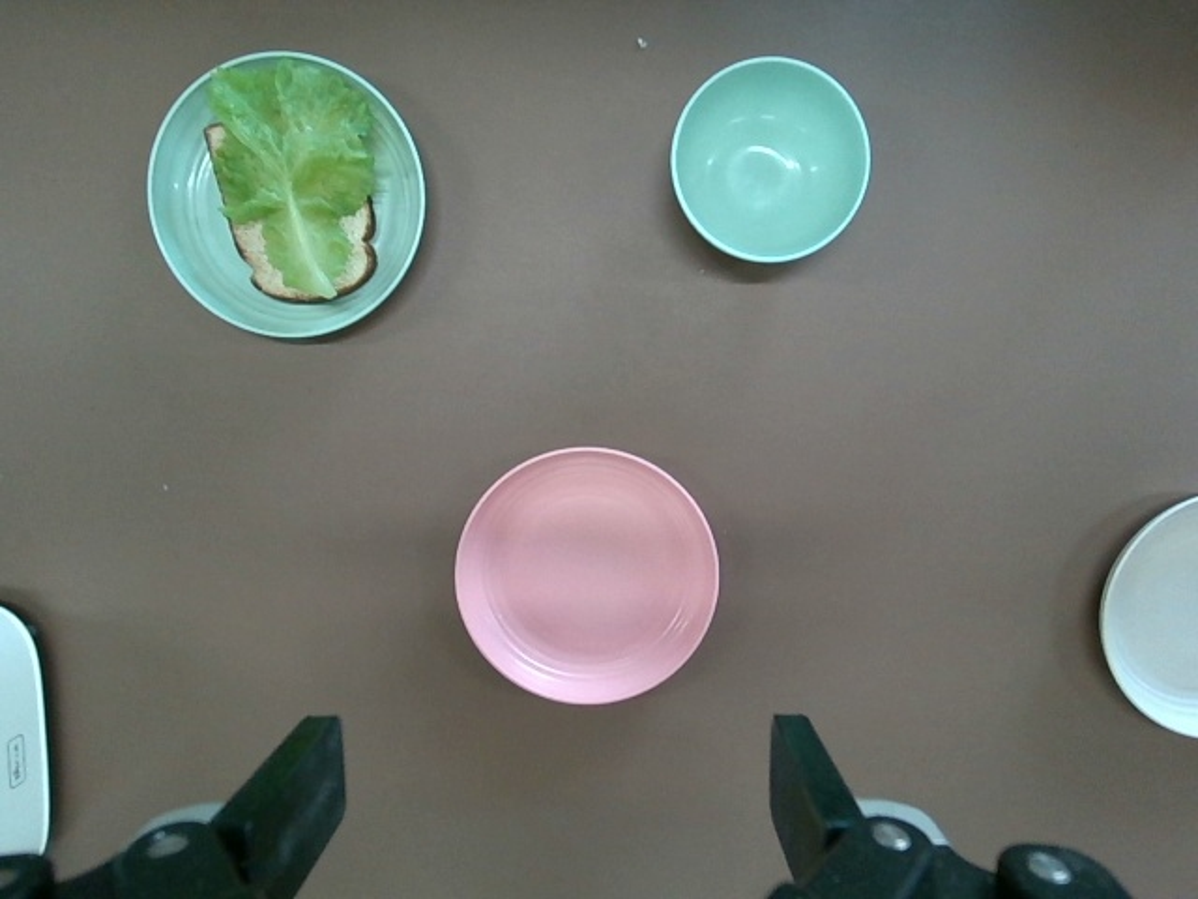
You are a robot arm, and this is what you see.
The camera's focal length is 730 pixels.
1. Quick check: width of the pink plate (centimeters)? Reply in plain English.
Roughly 19.7 centimeters.
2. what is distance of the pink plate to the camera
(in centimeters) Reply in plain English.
Estimated at 56.4 centimeters.
